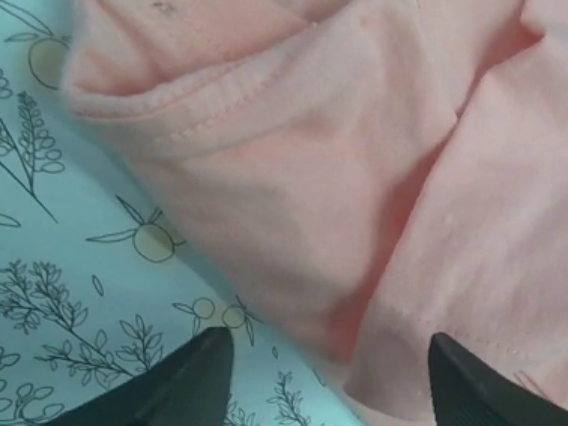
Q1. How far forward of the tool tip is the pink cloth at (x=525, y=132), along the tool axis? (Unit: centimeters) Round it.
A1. 6 cm

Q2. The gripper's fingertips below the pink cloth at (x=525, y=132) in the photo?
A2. yes

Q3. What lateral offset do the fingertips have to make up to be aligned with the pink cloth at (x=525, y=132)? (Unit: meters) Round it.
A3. 0.06 m right

